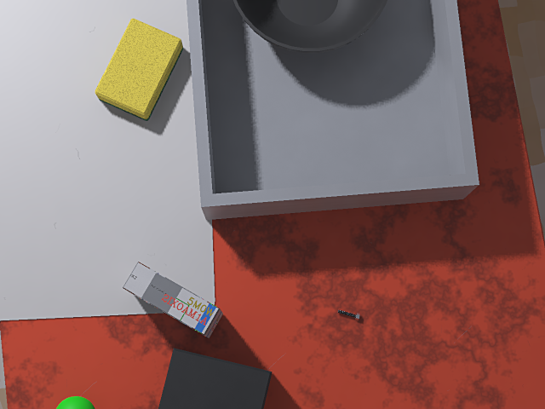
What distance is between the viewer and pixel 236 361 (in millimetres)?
949

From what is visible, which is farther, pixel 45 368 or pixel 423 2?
pixel 423 2

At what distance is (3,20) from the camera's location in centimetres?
100.8

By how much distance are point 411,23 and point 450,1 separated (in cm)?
7.7

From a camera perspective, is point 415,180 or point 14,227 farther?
point 14,227

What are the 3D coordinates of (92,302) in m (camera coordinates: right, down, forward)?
(-0.178, 0.096, 0.957)

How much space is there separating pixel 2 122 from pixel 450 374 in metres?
0.516

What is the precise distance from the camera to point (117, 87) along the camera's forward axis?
38.15 inches

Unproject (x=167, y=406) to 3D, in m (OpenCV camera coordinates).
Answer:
(-0.096, 0.185, 0.887)

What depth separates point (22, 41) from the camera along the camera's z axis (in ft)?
3.294

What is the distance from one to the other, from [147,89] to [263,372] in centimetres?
30.3

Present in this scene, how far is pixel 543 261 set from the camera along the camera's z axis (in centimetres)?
96.8

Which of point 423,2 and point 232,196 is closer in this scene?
point 232,196

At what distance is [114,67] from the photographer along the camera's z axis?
0.972 m

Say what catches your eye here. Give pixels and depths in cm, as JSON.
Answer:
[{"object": "box", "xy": [173, 299], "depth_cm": 88.3}]

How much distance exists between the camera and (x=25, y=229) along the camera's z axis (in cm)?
97.0

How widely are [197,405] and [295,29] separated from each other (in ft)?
1.285

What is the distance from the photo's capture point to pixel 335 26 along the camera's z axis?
3.272 ft
